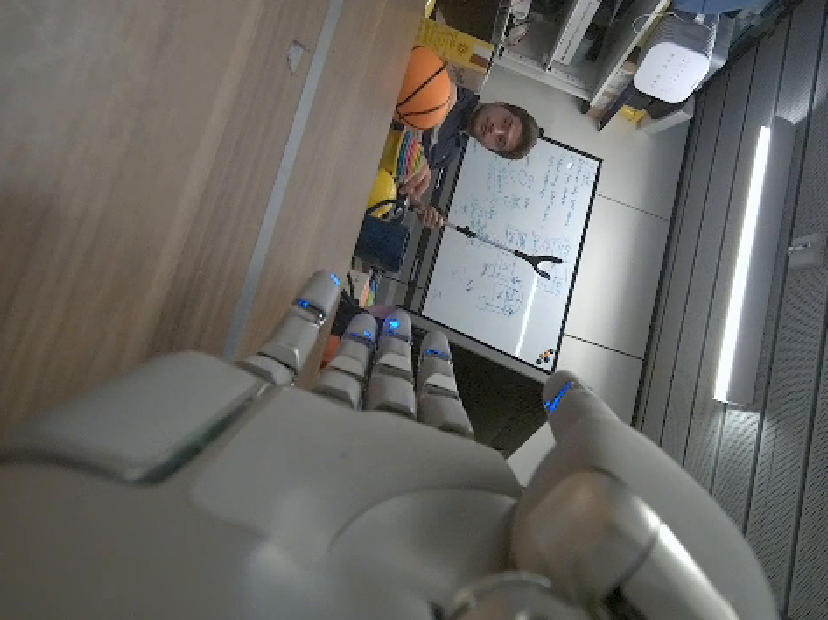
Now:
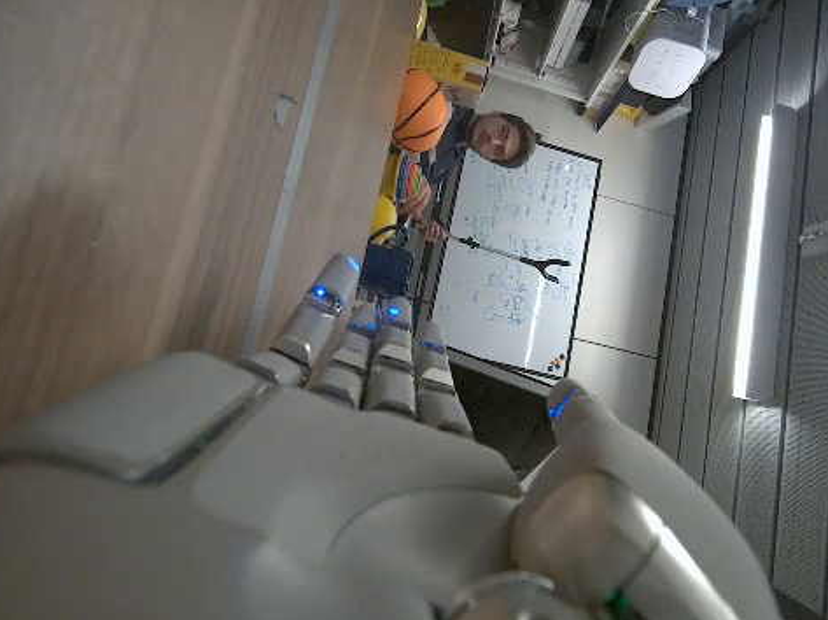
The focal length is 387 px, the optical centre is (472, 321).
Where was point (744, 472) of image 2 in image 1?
[720, 472]
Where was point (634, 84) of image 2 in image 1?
[639, 86]
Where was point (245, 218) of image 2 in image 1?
[256, 152]
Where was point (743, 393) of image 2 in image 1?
[724, 396]
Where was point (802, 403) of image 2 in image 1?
[779, 408]
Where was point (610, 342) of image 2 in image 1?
[599, 340]
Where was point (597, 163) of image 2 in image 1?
[597, 162]
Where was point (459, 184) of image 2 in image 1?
[459, 173]
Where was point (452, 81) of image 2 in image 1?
[457, 61]
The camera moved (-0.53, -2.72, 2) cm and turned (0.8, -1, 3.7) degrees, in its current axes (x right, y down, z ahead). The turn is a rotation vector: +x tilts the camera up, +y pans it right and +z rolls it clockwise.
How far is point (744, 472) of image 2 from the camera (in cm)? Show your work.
In image 1: (720, 472)
Lens distortion: small, but non-square pixels can throw off triangulation
Estimated depth ≈ 167.2 cm
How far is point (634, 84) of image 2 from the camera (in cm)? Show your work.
In image 1: (639, 86)
Lens distortion: small, but non-square pixels can throw off triangulation
Estimated depth ≈ 202.4 cm
